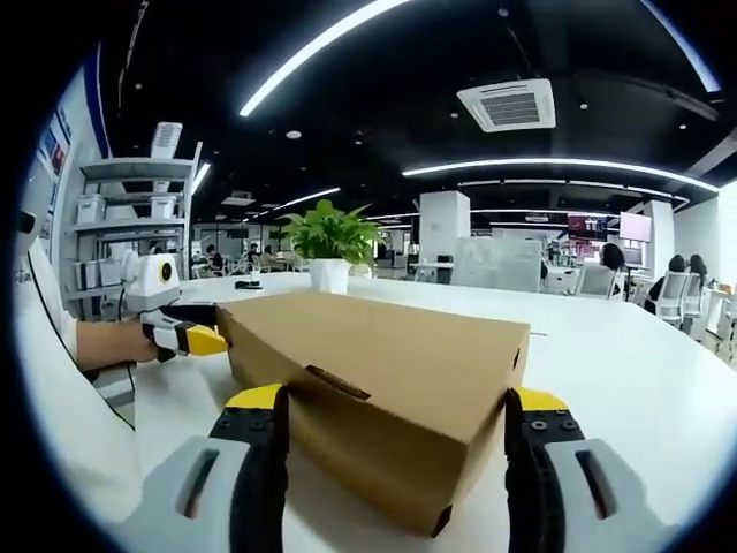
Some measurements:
### Check whether the surface at <442, 105> lies at a greater depth than the surface at <559, 175>.
no

### Check whether the surface at <251, 111> lies at a greater depth than the surface at <584, 355>.
yes

### Check whether the surface at <274, 107> lies at a greater depth than the surface at <493, 154>.
no

